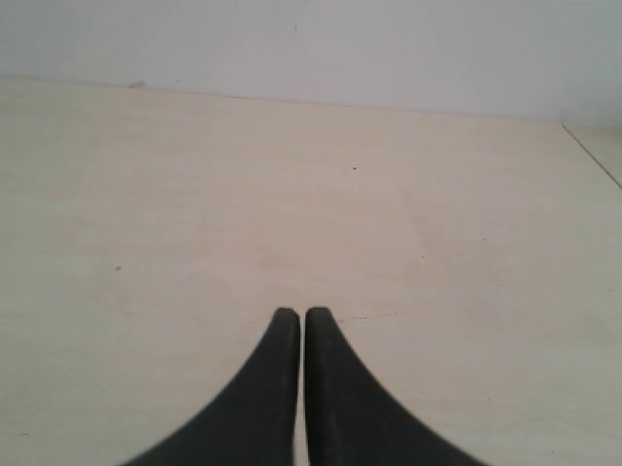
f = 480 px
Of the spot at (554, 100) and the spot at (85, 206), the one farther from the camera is the spot at (554, 100).
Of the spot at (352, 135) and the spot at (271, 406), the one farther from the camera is the spot at (352, 135).
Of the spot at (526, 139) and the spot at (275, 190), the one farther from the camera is the spot at (526, 139).
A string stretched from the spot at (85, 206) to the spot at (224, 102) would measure 26 cm.
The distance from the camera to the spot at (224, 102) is 61 cm.
